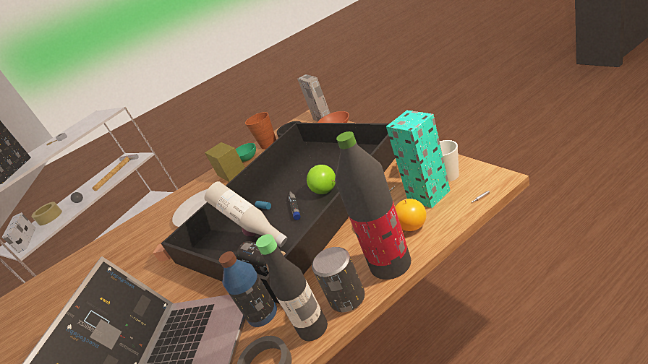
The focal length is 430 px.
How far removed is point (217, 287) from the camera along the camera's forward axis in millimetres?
1004

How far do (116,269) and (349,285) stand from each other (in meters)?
0.524

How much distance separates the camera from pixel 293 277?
0.721 m

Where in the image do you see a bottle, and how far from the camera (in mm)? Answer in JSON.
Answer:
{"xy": [247, 290], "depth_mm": 810}

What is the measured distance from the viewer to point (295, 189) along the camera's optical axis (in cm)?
124.0

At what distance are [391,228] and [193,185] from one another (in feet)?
3.016

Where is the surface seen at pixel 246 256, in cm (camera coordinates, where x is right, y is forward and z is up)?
(-17.8, 97.3, -17.1)

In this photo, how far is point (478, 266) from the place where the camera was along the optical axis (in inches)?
63.17

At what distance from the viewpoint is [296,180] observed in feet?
4.195

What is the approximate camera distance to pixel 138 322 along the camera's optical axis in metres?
0.907

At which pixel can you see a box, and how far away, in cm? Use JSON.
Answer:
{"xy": [314, 97], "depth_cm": 148.3}

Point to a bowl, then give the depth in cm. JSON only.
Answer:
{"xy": [246, 149], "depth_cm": 155.2}

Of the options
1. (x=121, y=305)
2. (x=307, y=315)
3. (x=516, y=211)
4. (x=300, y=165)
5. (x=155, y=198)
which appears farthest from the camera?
(x=155, y=198)

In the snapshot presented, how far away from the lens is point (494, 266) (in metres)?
1.583

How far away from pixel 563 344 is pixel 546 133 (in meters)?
1.199

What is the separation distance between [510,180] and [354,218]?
41.8 centimetres

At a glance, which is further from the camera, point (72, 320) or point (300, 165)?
point (300, 165)

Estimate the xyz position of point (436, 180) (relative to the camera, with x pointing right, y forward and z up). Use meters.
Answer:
(0.254, 0.961, 0.004)

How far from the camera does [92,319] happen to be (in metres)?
0.841

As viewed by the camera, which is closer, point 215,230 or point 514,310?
point 215,230
